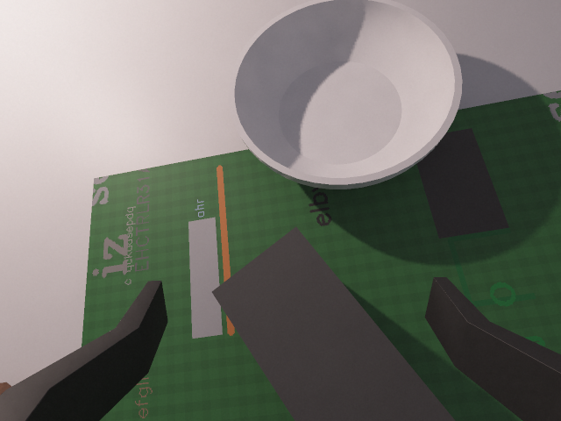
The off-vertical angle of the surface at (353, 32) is 45°.
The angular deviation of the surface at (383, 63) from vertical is 60°.
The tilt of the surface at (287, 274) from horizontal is 0°.
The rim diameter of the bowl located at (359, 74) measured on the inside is 14.3 centimetres.
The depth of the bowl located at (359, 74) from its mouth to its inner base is 3.3 centimetres.
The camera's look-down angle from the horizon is 69°.
